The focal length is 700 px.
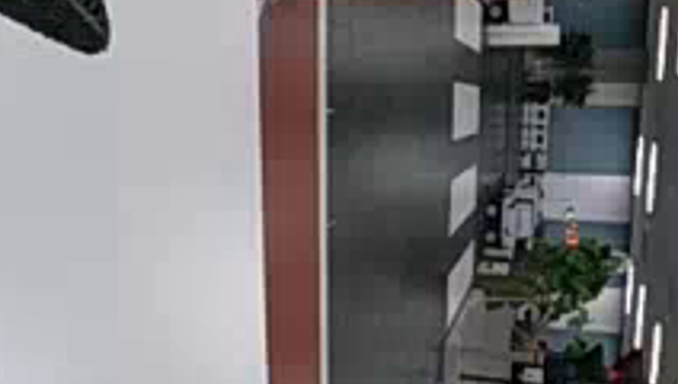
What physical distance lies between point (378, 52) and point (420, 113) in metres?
1.24

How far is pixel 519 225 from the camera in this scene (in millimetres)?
9419

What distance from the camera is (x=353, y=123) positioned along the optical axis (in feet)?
11.94

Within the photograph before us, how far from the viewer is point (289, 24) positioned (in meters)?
2.74

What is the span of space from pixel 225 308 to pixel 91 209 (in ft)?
0.50

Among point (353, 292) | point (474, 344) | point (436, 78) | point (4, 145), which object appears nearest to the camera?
point (4, 145)

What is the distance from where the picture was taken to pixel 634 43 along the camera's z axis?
1320.0 cm

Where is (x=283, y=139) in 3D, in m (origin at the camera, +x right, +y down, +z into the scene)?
(-0.214, -0.204, 2.770)

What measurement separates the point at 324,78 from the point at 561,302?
6.66 m

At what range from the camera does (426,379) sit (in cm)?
584.8

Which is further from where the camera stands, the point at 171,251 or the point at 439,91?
the point at 439,91

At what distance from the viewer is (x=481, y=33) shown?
8.36 m

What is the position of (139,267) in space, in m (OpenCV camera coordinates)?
(-0.106, 0.041, 0.377)

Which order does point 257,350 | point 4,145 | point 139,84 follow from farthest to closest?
point 257,350
point 139,84
point 4,145

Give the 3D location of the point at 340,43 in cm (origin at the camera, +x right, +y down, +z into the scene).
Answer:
(1.5, -70.4, 335.4)

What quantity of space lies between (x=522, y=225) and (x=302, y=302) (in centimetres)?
693.2

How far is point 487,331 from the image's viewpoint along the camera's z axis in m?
8.97

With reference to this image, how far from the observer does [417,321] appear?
5.37m

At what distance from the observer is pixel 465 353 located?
7307 mm

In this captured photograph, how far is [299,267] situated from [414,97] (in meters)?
2.29

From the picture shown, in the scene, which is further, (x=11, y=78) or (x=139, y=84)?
(x=139, y=84)

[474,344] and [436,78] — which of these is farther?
[474,344]

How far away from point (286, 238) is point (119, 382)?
248.6cm
